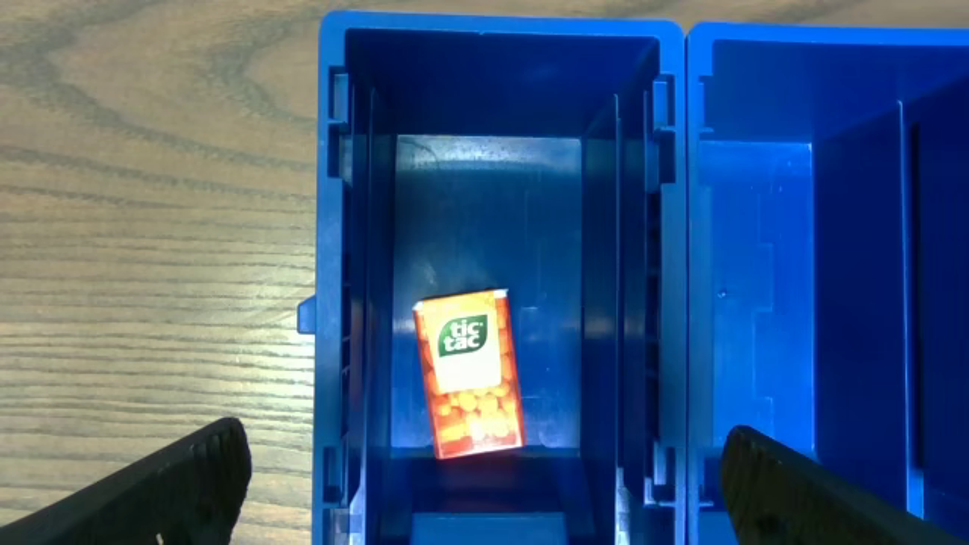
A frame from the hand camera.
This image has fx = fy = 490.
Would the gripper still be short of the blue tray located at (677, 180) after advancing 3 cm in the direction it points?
Yes

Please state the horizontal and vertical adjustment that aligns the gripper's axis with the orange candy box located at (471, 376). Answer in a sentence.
It's 0.7 cm left and 4.5 cm down in the gripper's frame.

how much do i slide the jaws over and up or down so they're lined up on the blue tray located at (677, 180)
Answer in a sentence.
Shift 5.0 cm right and 3.9 cm up.

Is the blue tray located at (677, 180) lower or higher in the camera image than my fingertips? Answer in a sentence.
The blue tray located at (677, 180) is higher in the camera image.

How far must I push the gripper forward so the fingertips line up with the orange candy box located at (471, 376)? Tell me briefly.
Approximately 8.1 cm.

